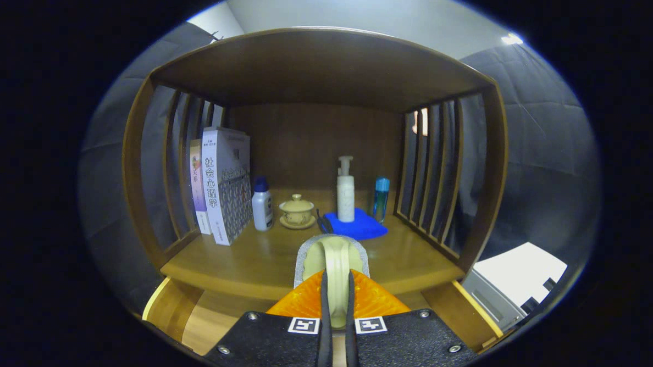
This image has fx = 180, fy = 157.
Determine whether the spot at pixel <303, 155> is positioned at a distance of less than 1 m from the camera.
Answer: yes
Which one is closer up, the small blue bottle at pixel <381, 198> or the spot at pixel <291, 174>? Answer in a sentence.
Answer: The nearer one is the small blue bottle at pixel <381, 198>.
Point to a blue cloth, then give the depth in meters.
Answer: <359, 226>, 0.39 m
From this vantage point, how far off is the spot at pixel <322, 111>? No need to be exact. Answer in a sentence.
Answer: It's about 0.47 m away.
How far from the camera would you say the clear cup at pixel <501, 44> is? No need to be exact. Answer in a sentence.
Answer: I can't see the clear cup here.
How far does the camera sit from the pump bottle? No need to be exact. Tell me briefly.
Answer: 0.42 m.
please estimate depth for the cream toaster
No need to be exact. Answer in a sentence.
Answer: This photo doesn't show any cream toaster.
